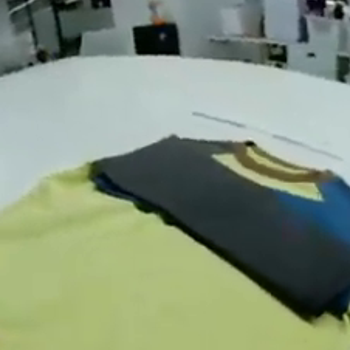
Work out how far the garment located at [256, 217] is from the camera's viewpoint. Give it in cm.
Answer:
The distance between the lens and the garment located at [256, 217] is 30.0 cm.
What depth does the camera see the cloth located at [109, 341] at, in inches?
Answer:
The estimated depth of the cloth located at [109, 341] from the camera is 7.5 in.
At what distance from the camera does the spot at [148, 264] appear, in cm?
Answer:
Seen from the camera, the spot at [148, 264] lies at a depth of 25.9 cm.
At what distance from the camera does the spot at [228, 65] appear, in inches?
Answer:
The depth of the spot at [228, 65] is 44.6 in.
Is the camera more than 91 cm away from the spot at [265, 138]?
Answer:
No
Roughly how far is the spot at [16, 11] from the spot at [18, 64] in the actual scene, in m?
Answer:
As the crow flies, the spot at [16, 11] to the spot at [18, 64] is 0.938 m.
